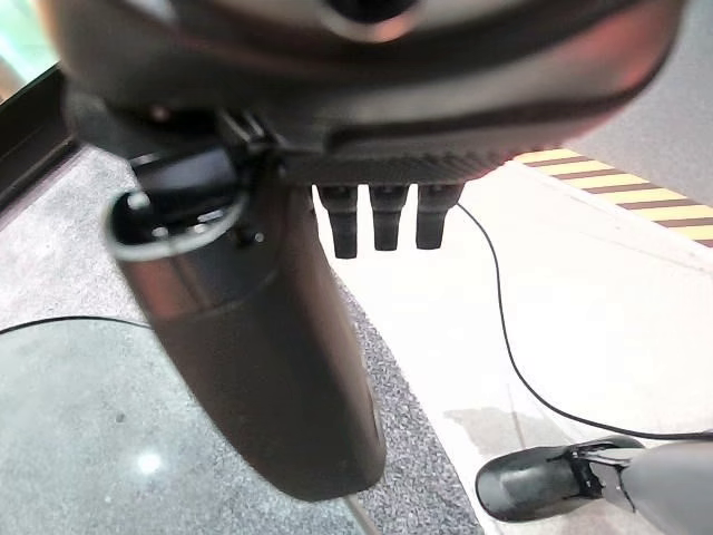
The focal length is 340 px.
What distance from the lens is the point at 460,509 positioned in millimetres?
454

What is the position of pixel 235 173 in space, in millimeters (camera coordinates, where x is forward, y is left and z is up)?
(48, 17, 15)

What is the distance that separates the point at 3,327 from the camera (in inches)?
27.34

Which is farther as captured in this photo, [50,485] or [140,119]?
[50,485]

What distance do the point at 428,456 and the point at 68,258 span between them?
857mm

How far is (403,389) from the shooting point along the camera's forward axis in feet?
1.795

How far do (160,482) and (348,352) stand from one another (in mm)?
563

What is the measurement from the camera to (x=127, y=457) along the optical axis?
499mm

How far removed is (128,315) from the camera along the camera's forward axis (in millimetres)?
625

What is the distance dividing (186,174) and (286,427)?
0.047m

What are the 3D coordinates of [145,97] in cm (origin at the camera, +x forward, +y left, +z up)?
(4.3, 2.7, 2.3)

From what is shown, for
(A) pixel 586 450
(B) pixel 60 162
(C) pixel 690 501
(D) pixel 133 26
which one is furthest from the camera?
(B) pixel 60 162

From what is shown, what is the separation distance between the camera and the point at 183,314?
48mm

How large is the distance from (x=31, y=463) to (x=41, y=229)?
58.1 cm

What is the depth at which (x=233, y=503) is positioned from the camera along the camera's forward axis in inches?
17.64

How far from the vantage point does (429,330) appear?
2.008ft

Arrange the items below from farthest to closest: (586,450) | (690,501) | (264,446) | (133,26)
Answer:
1. (586,450)
2. (690,501)
3. (264,446)
4. (133,26)

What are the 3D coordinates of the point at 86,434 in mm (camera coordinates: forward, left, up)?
(527, 427, -249)

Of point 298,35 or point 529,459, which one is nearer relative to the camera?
point 298,35

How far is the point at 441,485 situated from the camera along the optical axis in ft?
1.541

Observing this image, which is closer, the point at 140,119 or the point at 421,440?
the point at 140,119

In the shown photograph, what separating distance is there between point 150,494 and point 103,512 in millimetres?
74

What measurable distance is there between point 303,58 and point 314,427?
0.202ft
